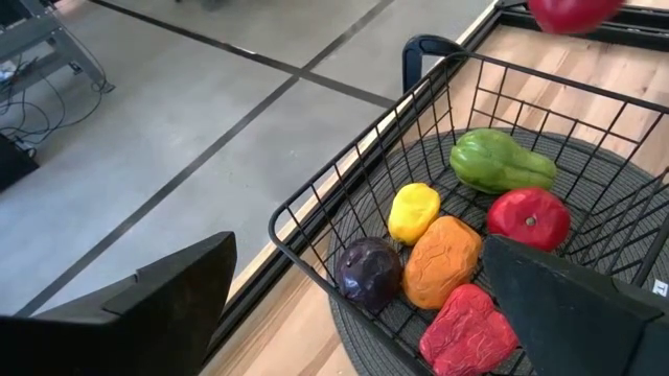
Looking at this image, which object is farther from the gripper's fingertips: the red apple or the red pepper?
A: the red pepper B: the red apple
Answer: B
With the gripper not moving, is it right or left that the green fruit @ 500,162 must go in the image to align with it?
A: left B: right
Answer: A
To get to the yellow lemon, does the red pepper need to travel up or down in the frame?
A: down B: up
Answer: B
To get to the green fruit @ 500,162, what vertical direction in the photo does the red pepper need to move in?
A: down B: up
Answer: B
